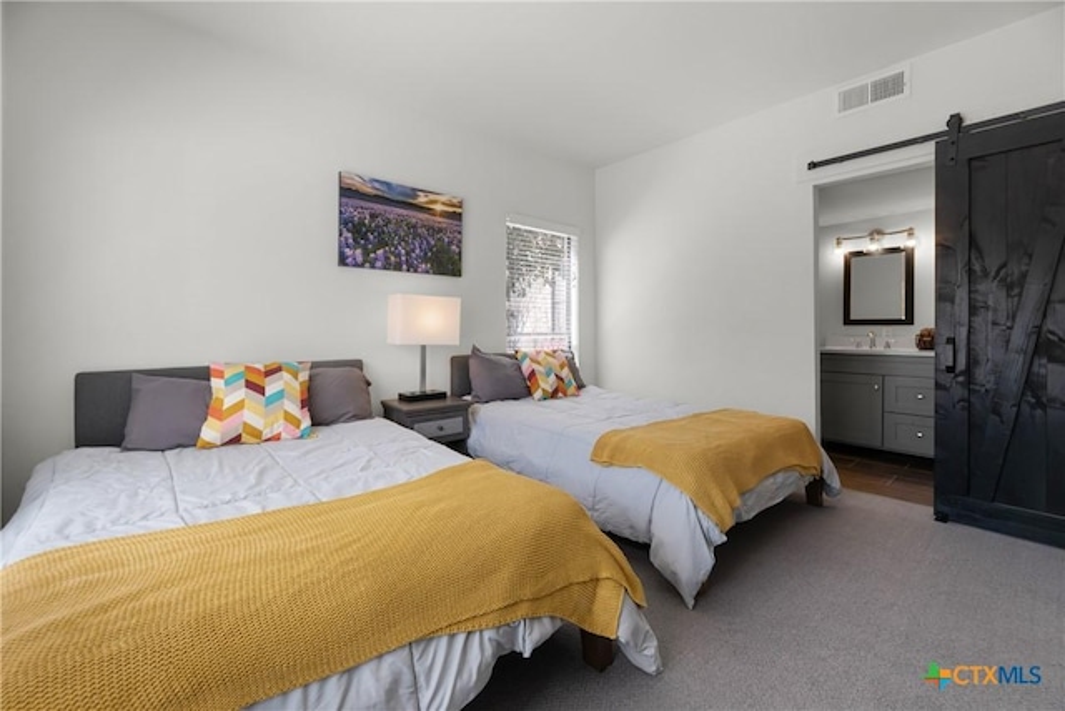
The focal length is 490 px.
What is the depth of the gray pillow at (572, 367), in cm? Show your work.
Edges: (565, 349), (584, 388)
Real size ≈ 36.6 cm
Size in the image = √((584 - 565)² + (388 - 349)²) = 43 px
Distance = focal length · real size / size in the image = 490 · 36.6 / 43 = 417.1 cm
